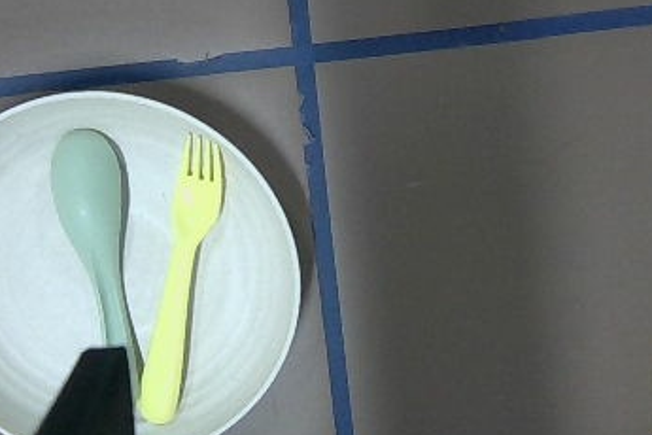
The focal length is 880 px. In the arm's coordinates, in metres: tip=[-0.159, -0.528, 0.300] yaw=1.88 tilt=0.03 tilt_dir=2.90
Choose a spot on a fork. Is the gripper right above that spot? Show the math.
Fork: pixel (199, 184)
Going straight down, the gripper lands at: (358, 125)
Gap right in the image ≈ -0.081 m
Gap up in the image ≈ -0.027 m
Image right, in the arm's axes = (cos(yaw), sin(yaw)) = (cos(1.88), sin(1.88)) = (-0.304, 0.953)
Image up, in the arm's axes = (-sin(yaw), cos(yaw)) = (-0.953, -0.304)
Move = gap right × image right + gap up × image up = -0.081 × (-0.304, 0.953) + (-0.027) × (-0.953, -0.304) = (0.050, -0.069) m
New position = tip + move = (-0.159, -0.528) + (0.050, -0.069) = (-0.109, -0.597) m
Distance to move = √(0.050² + (-0.069)²) = 0.085 m
Lined up (within 0.02 m)? 0.085 ≥ 0.02, so no
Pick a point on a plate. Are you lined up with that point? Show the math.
Plate: pixel (2, 297)
Going straight down, the gripper lands at: (358, 125)
Gap right in the image ≈ -0.190 m
Gap up in the image ≈ -0.087 m
Image right, in the arm's axes = (cos(yaw), sin(yaw)) = (cos(1.88), sin(1.88)) = (-0.304, 0.953)
Image up, in the arm's axes = (-sin(yaw), cos(yaw)) = (-0.953, -0.304)
Move = gap right × image right + gap up × image up = -0.190 × (-0.304, 0.953) + (-0.087) × (-0.953, -0.304) = (0.141, -0.155) m
New position = tip + move = (-0.159, -0.528) + (0.141, -0.155) = (-0.018, -0.683) m
Distance to move = √(0.141² + (-0.155)²) = 0.210 m
Lined up (within 0.02 m)? 0.210 ≥ 0.02, so no
